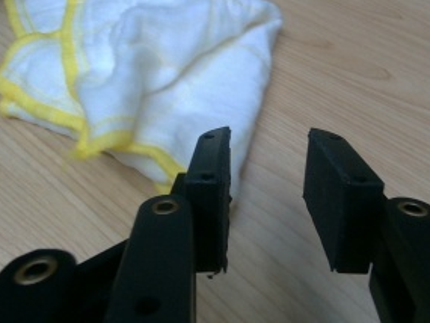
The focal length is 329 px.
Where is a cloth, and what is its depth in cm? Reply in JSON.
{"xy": [144, 67], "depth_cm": 16.1}
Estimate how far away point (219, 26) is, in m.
0.182
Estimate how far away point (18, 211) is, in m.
0.144
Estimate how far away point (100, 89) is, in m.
0.145
